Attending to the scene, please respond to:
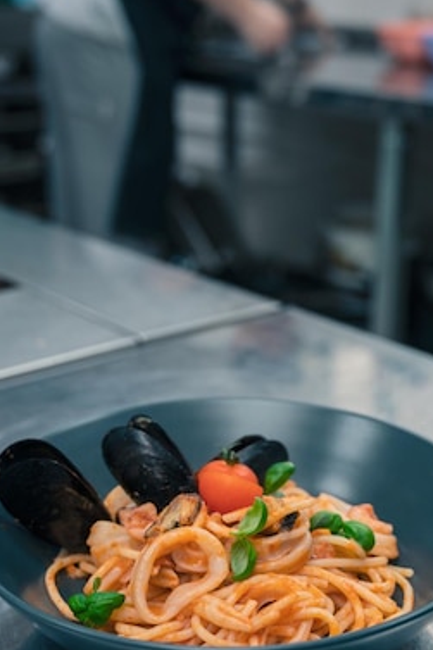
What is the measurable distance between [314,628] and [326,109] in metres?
2.21

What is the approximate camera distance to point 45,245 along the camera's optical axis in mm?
1748

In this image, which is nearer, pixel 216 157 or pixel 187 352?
pixel 187 352

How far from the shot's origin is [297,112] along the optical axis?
4.10 metres

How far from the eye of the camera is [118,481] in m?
0.86

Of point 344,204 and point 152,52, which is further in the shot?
point 344,204

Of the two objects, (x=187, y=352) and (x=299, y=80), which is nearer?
(x=187, y=352)

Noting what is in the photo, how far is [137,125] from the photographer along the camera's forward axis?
3.10 meters

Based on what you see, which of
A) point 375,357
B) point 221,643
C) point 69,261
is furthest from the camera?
point 69,261

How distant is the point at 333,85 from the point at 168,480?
7.01ft

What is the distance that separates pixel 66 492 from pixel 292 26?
3277mm

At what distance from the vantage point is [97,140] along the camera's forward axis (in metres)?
3.24

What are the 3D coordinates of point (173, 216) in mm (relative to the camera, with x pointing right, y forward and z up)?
(-154, 3881, 387)

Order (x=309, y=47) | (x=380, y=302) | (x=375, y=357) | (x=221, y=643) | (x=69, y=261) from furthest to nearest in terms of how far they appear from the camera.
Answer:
(x=309, y=47) > (x=380, y=302) > (x=69, y=261) > (x=375, y=357) > (x=221, y=643)

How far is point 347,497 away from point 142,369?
406mm

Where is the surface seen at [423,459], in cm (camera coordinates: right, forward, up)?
(16, 86, -11)

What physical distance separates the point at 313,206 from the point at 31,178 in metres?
1.07

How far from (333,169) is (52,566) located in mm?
3445

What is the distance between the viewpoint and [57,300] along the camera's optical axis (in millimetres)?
1480

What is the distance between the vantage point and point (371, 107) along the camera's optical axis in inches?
104

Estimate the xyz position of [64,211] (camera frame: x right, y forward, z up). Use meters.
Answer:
(-0.48, 3.44, 0.36)

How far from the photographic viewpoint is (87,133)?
129 inches

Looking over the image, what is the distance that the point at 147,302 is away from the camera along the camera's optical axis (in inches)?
58.1
